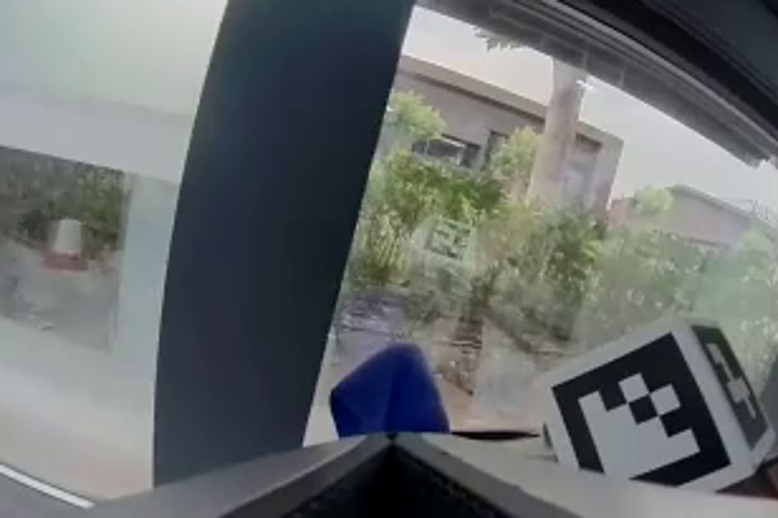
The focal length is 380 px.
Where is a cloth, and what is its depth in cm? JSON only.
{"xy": [390, 392], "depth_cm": 21.8}
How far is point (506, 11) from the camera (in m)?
0.289
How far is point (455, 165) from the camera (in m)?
0.346
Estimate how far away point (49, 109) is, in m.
0.227
